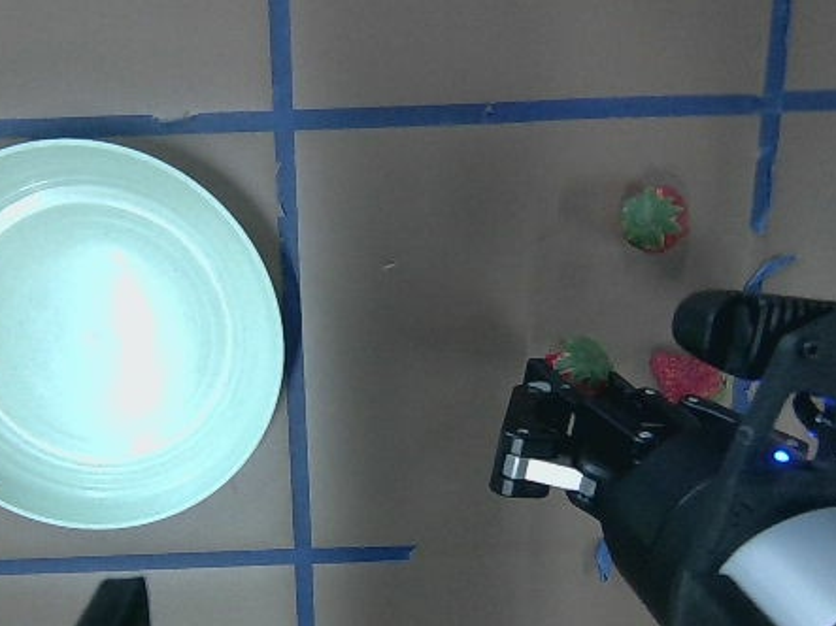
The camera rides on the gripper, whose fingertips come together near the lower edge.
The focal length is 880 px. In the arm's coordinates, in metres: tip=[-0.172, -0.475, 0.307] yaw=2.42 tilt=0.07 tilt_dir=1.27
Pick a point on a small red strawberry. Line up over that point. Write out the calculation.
Small red strawberry: pixel (680, 374)
Going straight down, the gripper lands at: (367, 301)
Offset right in the image ≈ 0.159 m
Offset up in the image ≈ -0.039 m
Image right, in the arm's axes = (cos(yaw), sin(yaw)) = (cos(2.42), sin(2.42)) = (-0.751, 0.661)
Image up, in the arm's axes = (-sin(yaw), cos(yaw)) = (-0.661, -0.751)
Move = offset right × image right + offset up × image up = 0.159 × (-0.751, 0.661) + (-0.039) × (-0.661, -0.751) = (-0.094, 0.134) m
Target = tip + move = (-0.172, -0.475) + (-0.094, 0.134) = (-0.266, -0.341) m
Distance to move = √((-0.094)² + 0.134²) = 0.164 m
Lined up before the move (within 0.02 m)? 0.164 ≥ 0.02, so no
